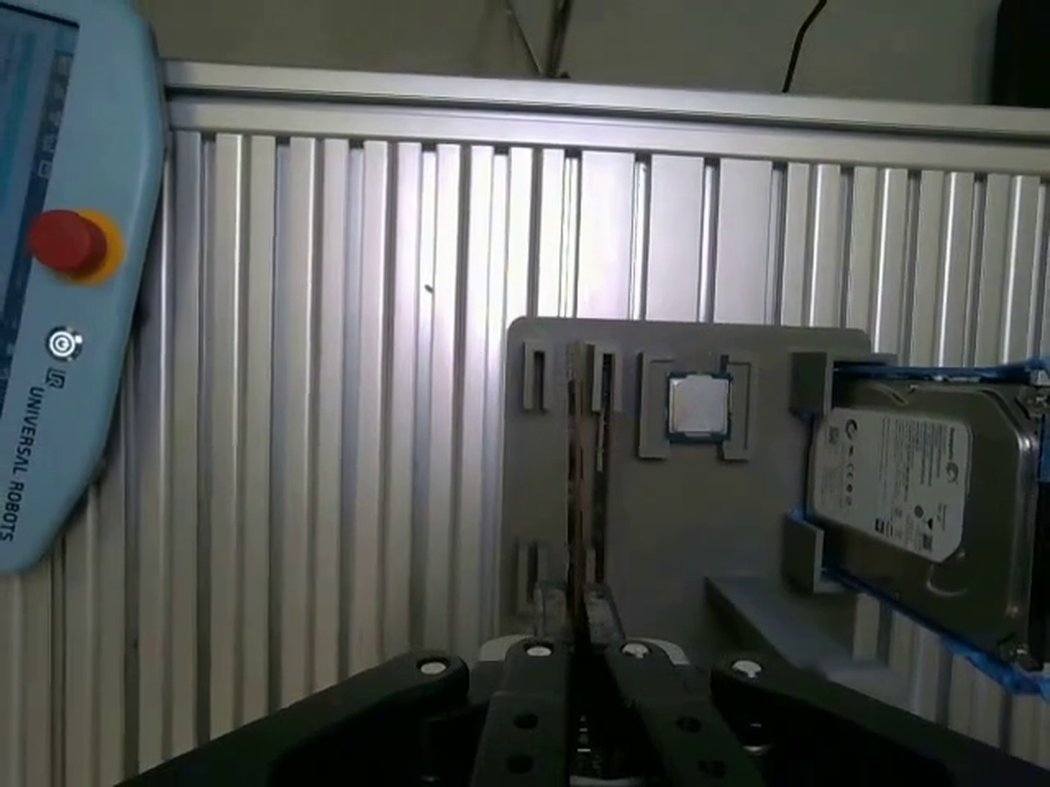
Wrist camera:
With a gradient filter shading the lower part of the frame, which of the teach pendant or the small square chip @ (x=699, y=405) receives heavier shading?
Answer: the small square chip
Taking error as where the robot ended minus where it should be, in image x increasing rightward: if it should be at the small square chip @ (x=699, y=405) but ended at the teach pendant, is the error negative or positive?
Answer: negative
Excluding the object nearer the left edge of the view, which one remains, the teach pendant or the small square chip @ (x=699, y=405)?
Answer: the small square chip
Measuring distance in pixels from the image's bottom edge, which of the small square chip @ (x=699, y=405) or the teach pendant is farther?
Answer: the teach pendant
